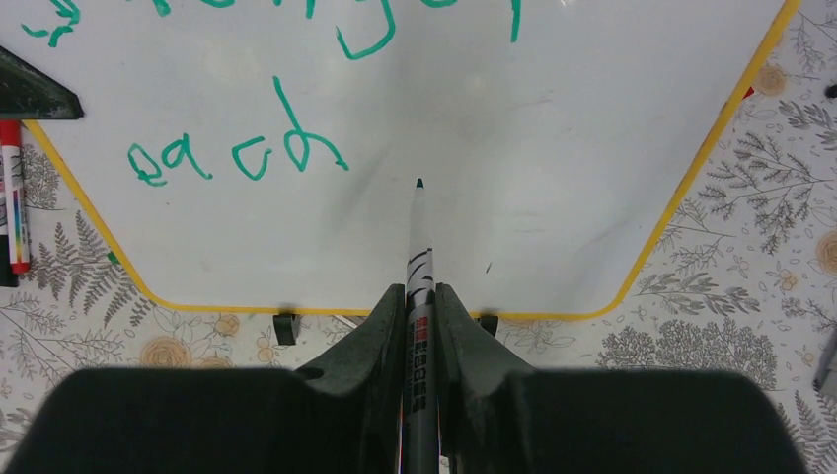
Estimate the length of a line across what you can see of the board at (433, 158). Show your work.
Real size ≈ 34.5 cm
Edges: (51, 158), (704, 158)
Size in pixels = 704 - 51 = 653 px
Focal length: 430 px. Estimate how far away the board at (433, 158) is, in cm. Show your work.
Distance = focal length · real size / size in pixels = 430 · 34.5 / 653 = 22.7 cm
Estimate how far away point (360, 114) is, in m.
0.214
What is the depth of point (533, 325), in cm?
35.0
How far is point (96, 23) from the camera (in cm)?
17.9
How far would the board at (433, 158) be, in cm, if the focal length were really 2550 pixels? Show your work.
Distance = focal length · real size / size in pixels = 2550 · 34.5 / 653 = 134.7 cm
